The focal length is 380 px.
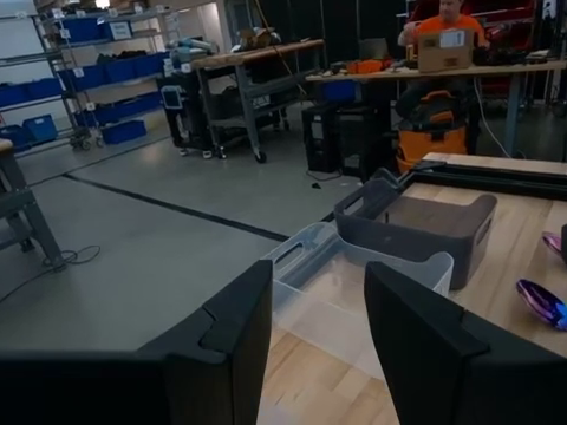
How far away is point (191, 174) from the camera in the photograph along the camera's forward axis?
12.600 feet

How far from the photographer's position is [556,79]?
322.3 cm

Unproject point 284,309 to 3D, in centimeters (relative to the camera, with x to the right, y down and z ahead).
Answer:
(0.1, 11.3, 44.1)

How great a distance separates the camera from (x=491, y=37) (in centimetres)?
239.7

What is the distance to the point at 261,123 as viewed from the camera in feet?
14.621

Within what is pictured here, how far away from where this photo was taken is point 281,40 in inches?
172.60

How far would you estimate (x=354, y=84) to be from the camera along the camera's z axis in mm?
3247

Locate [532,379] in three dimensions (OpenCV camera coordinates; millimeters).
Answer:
(30, 20, 44)

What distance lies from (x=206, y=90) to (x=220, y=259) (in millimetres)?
2274

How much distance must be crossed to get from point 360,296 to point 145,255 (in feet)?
7.249

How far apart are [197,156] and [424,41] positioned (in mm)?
2732

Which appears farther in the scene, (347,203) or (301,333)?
(347,203)

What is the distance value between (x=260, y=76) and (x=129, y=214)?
1972mm

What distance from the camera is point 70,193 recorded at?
383.4cm

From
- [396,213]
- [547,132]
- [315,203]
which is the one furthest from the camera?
[547,132]

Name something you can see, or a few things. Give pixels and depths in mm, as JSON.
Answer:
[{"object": "person", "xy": [443, 18], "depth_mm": 2436}]

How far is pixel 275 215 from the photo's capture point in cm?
271.4

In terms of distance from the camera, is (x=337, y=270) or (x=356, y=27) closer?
(x=337, y=270)
